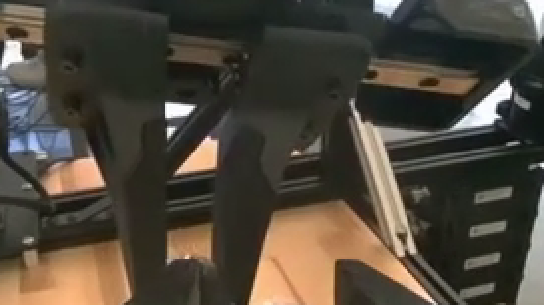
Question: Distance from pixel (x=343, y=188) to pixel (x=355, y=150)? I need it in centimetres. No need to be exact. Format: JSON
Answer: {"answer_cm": 5}

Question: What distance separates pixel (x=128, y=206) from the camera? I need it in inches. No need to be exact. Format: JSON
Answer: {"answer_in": 6}

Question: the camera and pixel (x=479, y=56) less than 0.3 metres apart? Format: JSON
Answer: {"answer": true}

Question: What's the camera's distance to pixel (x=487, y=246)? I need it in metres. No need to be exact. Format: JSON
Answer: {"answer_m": 0.73}

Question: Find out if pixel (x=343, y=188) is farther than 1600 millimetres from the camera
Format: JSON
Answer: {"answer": false}

